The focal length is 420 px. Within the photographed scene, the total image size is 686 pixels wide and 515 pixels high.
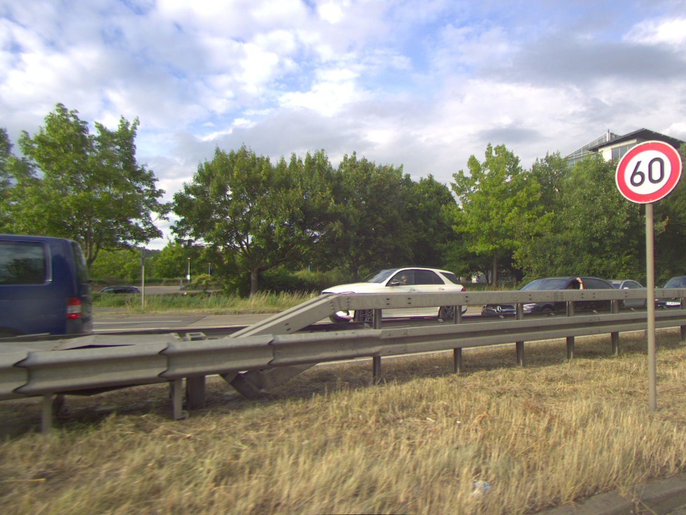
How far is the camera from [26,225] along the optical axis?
25.6 metres

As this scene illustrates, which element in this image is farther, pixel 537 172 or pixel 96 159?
pixel 537 172

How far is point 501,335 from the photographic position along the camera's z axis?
19.5 feet

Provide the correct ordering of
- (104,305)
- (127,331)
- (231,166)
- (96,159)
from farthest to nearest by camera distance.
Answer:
(96,159) → (231,166) → (104,305) → (127,331)

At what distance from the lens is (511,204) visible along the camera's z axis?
3234 cm

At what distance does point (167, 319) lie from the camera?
14.9 metres

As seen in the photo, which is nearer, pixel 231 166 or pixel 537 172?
pixel 231 166

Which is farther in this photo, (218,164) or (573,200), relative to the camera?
(573,200)

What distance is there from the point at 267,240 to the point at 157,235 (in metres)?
7.30

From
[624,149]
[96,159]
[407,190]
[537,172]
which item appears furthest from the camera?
[407,190]

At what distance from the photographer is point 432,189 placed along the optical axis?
4965 centimetres

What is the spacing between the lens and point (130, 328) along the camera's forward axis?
468 centimetres

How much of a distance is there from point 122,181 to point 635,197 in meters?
24.3

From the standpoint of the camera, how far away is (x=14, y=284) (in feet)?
18.8

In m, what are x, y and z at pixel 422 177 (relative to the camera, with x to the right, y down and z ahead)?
(9.62, -9.25, 50.72)

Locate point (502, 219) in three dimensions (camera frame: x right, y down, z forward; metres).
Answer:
(13.41, -3.01, 34.66)

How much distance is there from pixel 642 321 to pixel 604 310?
2.81ft

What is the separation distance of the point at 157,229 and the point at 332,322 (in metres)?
24.9

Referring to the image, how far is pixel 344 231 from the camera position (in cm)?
2655

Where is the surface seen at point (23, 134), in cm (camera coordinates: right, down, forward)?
(-1752, -652, 2445)

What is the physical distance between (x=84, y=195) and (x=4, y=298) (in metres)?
19.2

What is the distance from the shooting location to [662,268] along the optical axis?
36530 millimetres

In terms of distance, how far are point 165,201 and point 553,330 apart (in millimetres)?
26376
